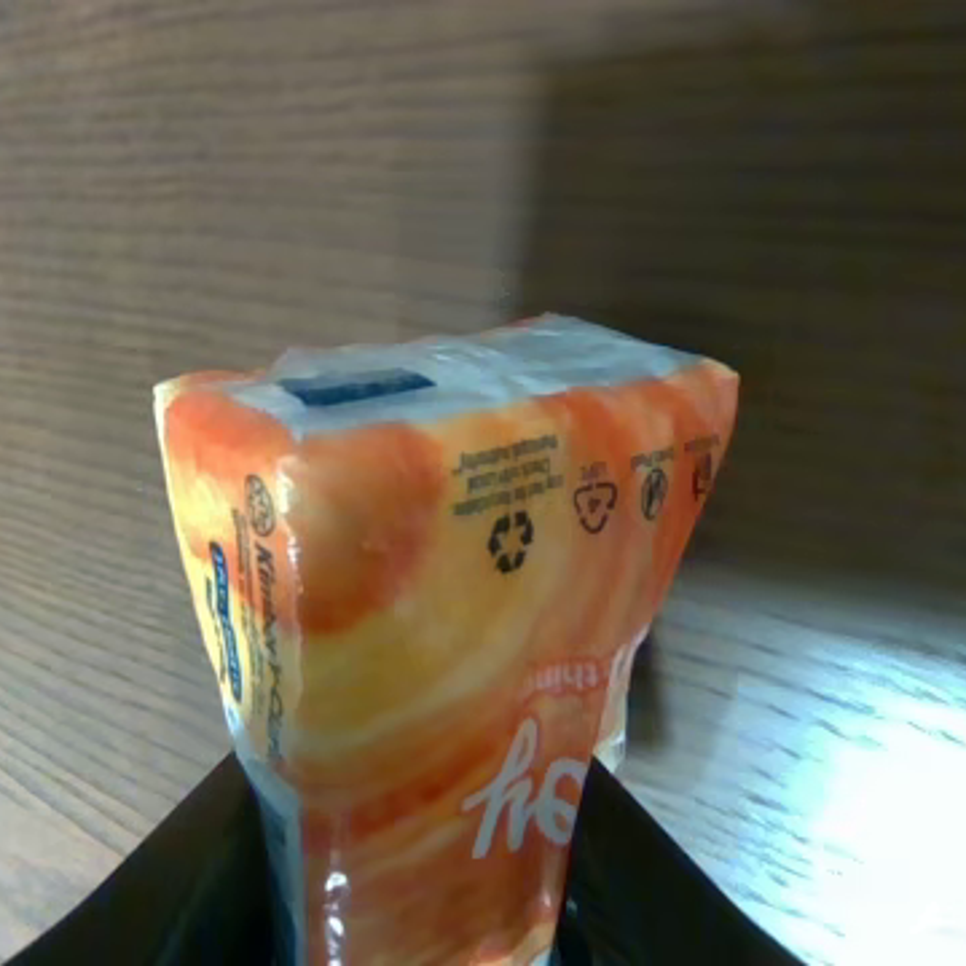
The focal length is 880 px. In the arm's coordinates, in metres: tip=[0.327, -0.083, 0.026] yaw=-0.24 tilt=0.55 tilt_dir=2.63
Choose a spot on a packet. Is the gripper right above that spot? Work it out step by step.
Packet: pixel (438, 492)
Spot straight below the gripper: (392, 792)
Error right in the picture: about 0.014 m
Error up in the picture: about 0.041 m
Picture right, in the arm's axes = (cos(yaw), sin(yaw)) = (cos(-0.24), sin(-0.24)) = (0.971, -0.238)
Picture up, in the arm's axes = (-sin(yaw), cos(yaw)) = (0.238, 0.971)
Move = error right * picture right + error up * picture up = 0.014 * (0.971, -0.238) + 0.041 * (0.238, 0.971) = (0.023, 0.036) m
Target = tip + move = (0.327, -0.083) + (0.023, 0.036) = (0.350, -0.047) m
Length of the move = sqrt(0.023^2 + 0.036^2) = 0.043 m
Lined up (within 0.02 m)? 0.043 >= 0.02, so no
